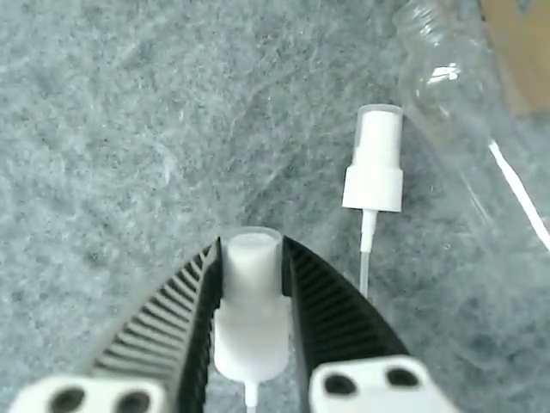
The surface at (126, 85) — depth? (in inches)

The depth is 6.9 in.

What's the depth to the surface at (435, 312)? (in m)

0.165 m, roughly.

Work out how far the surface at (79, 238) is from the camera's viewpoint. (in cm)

The surface at (79, 238) sits about 17.6 cm away.

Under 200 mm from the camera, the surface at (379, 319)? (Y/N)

Y

